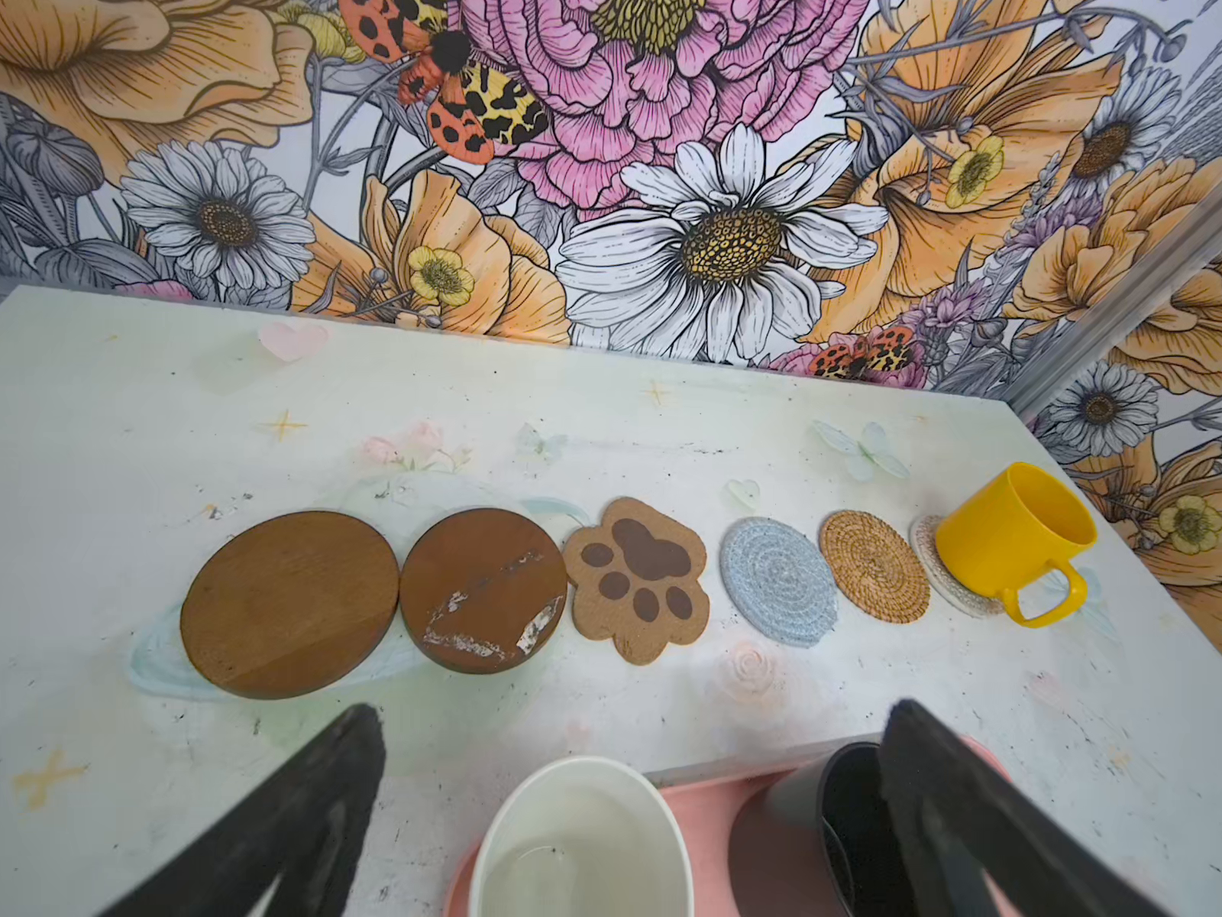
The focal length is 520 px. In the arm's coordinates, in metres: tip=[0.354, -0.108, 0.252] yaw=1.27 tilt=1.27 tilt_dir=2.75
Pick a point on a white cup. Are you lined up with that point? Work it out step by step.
White cup: pixel (585, 851)
Spot straight below the gripper: (494, 908)
Error right in the image ≈ 0.038 m
Error up in the image ≈ 0.018 m
Image right, in the arm's axes = (cos(yaw), sin(yaw)) = (cos(1.27), sin(1.27)) = (0.296, 0.955)
Image up, in the arm's axes = (-sin(yaw), cos(yaw)) = (-0.955, 0.296)
Move = error right × image right + error up × image up = 0.038 × (0.296, 0.955) + 0.018 × (-0.955, 0.296) = (-0.006, 0.042) m
New position = tip + move = (0.354, -0.108) + (-0.006, 0.042) = (0.348, -0.066) m
Distance to move = √((-0.006)² + 0.042²) = 0.042 m
Lined up (within 0.02 m)? 0.042 ≥ 0.02, so no
